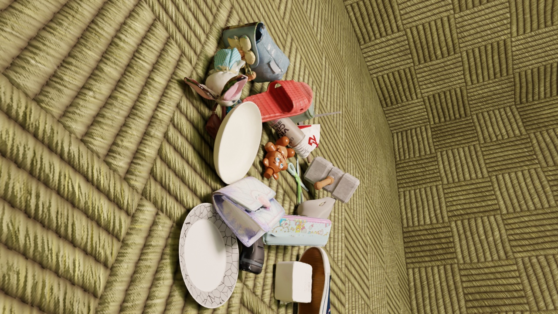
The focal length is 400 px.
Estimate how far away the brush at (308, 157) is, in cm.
138.6
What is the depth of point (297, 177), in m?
1.240
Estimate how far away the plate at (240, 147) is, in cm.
86.0
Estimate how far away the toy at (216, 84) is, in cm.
87.8
